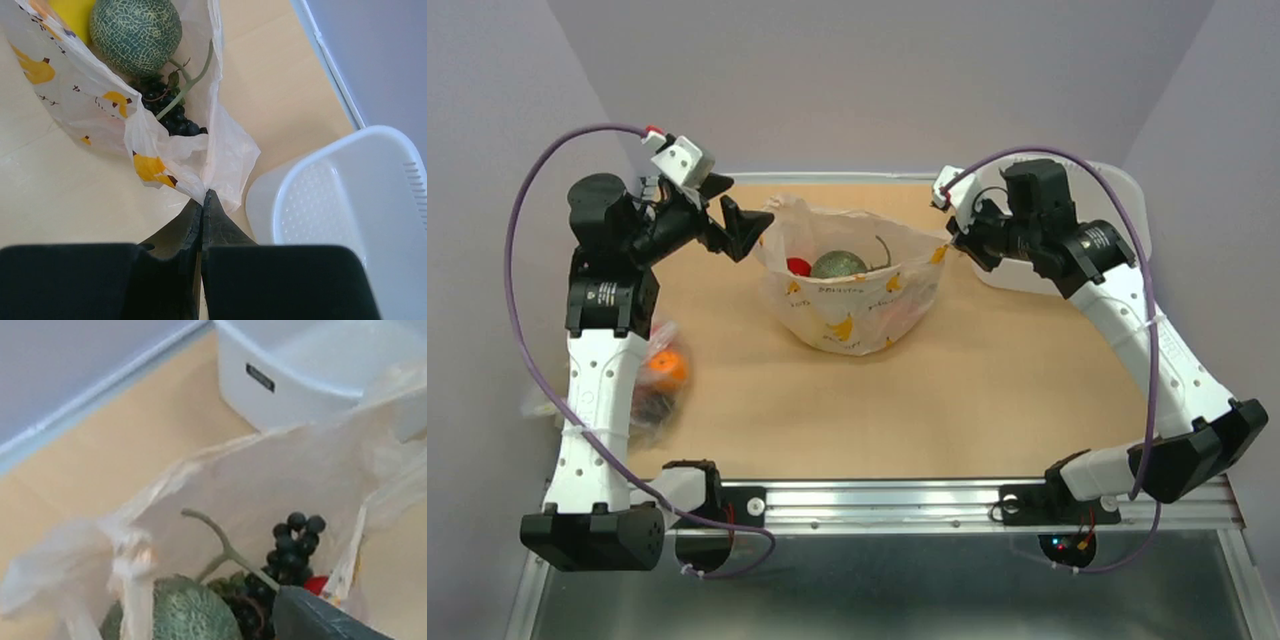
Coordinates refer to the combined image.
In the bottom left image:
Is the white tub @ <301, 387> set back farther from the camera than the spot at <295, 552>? yes
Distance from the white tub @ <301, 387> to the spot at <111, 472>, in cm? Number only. 23.4
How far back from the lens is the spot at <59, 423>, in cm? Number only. 73.6
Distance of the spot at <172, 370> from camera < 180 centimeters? yes
